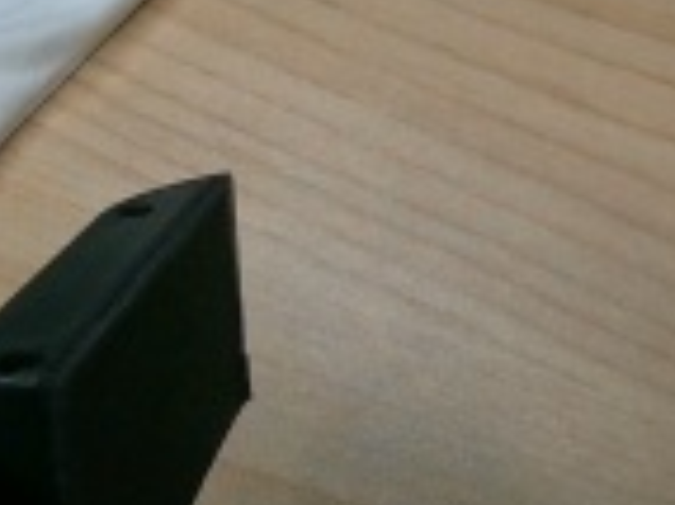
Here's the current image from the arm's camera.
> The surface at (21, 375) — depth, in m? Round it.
About 0.07 m.
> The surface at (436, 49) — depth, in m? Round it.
About 0.15 m.
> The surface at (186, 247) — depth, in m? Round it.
About 0.09 m.
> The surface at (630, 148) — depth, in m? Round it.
About 0.13 m.
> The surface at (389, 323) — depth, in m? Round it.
About 0.13 m.
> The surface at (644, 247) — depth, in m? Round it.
About 0.13 m.
